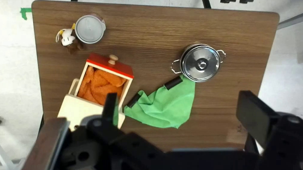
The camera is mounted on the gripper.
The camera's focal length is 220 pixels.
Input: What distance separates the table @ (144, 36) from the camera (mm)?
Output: ~576 mm
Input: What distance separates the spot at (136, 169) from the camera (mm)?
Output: ~82 mm
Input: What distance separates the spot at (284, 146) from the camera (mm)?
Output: ~91 mm
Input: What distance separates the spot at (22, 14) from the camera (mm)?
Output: ~1170 mm
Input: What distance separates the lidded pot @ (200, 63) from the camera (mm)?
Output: ~572 mm
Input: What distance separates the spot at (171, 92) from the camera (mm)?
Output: ~630 mm
